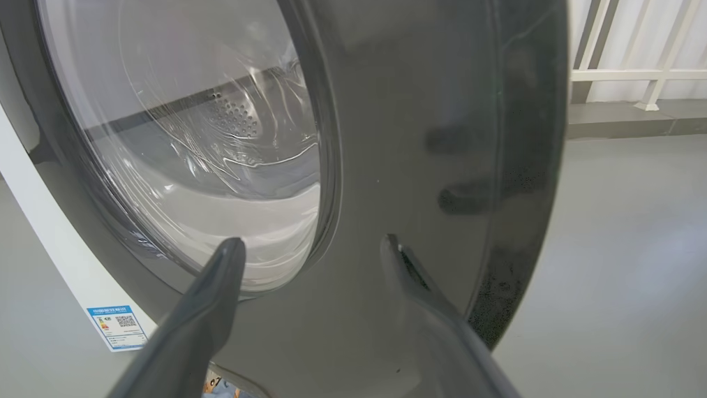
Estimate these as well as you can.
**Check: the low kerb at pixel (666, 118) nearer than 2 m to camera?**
Yes.

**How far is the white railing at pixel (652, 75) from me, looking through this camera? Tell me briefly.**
The white railing at pixel (652, 75) is at a depth of 1.43 m.

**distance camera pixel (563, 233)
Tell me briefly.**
Along the camera's viewing axis, pixel (563, 233) is 0.89 m out.

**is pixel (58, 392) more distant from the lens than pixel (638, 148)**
No.

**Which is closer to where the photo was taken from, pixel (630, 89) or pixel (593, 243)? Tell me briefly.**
Looking at pixel (630, 89) and pixel (593, 243), the camera sits closer to pixel (593, 243).

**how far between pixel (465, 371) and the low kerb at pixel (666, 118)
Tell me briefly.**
The real-world distance between pixel (465, 371) and the low kerb at pixel (666, 118) is approximately 1.86 m.

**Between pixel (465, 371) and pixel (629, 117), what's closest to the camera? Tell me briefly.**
For pixel (465, 371) versus pixel (629, 117), closer to the camera is pixel (465, 371).

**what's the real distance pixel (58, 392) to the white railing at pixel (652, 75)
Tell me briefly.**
Going straight from pixel (58, 392) to the white railing at pixel (652, 75) covers 2.07 m.

